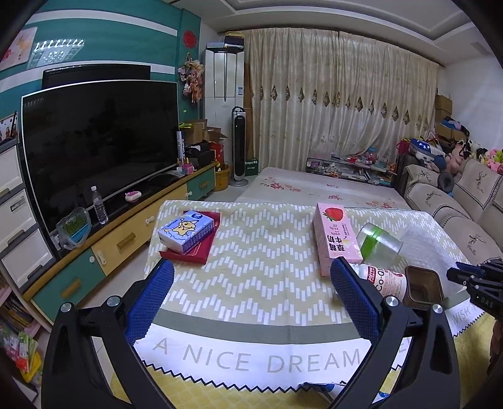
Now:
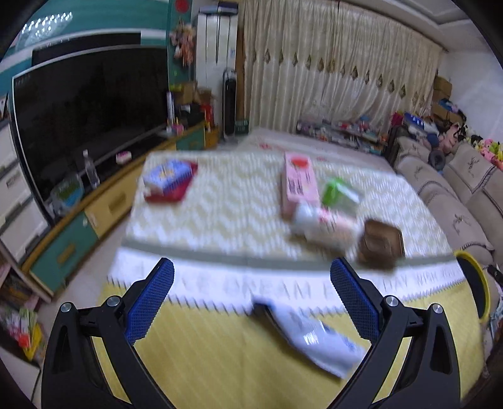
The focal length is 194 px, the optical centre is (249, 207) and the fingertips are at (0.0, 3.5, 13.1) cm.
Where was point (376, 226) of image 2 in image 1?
[415, 273]
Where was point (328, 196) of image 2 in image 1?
[367, 249]
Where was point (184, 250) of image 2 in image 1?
[214, 321]
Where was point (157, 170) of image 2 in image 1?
[175, 225]
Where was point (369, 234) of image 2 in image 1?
[410, 284]
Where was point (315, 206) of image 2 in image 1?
[360, 264]
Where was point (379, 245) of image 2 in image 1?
[419, 293]
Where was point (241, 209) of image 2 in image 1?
[275, 270]
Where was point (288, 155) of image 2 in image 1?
[322, 206]
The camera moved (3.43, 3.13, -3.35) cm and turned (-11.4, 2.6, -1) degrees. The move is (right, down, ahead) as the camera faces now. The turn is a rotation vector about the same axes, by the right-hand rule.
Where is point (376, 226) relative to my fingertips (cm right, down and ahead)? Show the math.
In image 1: (415, 273)
Lens distortion: too large to triangulate
Estimated depth ≈ 24.6 cm
Right of the camera ≈ 19.2 cm
Down from the camera ≈ 2.9 cm
From the fingertips = (right, down, depth) - fingertips = (19.2, 2.9, 24.6) - (0.0, 3.5, 13.1) = (19.2, -0.6, 11.5) cm
If I closed now, would that point be between the fingertips? no
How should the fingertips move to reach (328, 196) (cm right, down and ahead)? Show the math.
In image 1: (367, 249)
Lens distortion: too large to triangulate
Estimated depth ≈ 28.9 cm
Right of the camera ≈ 12.4 cm
Down from the camera ≈ -1.7 cm
From the fingertips = (right, down, depth) - fingertips = (12.4, -1.7, 28.9) - (0.0, 3.5, 13.1) = (12.4, -5.2, 15.8) cm
If I closed now, would that point be between the fingertips? no
